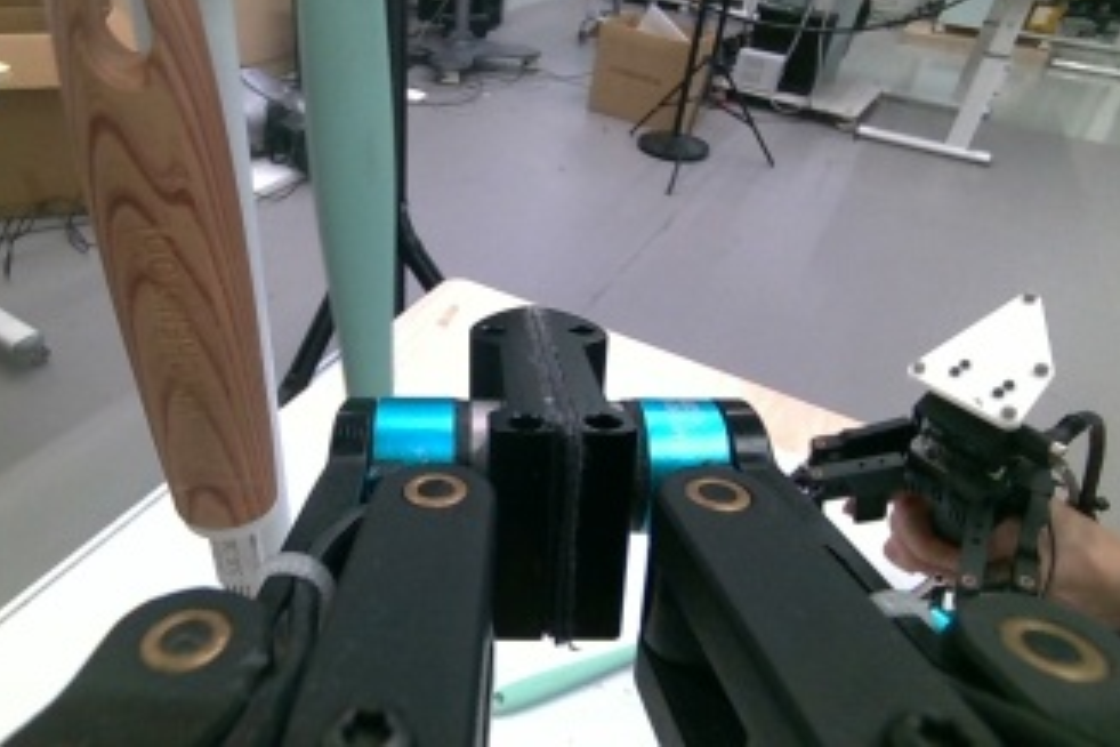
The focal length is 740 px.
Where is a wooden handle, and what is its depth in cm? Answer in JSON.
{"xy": [142, 101], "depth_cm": 10.3}
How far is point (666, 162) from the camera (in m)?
2.736
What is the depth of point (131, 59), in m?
0.101
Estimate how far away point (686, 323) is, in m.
1.880
